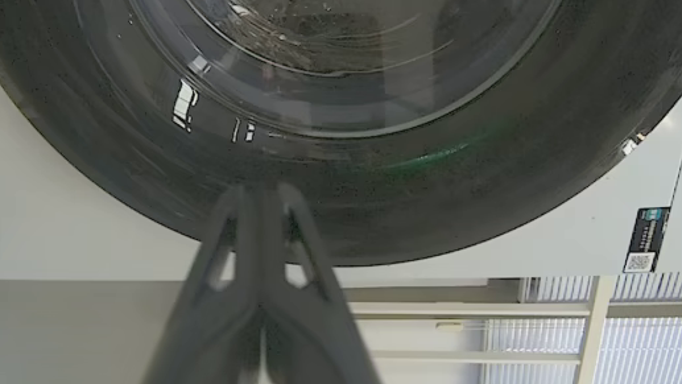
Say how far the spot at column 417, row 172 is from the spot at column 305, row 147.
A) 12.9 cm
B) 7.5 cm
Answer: B)
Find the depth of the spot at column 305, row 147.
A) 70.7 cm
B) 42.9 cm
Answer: B)
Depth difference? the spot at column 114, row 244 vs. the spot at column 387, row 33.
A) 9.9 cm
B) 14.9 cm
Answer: A)
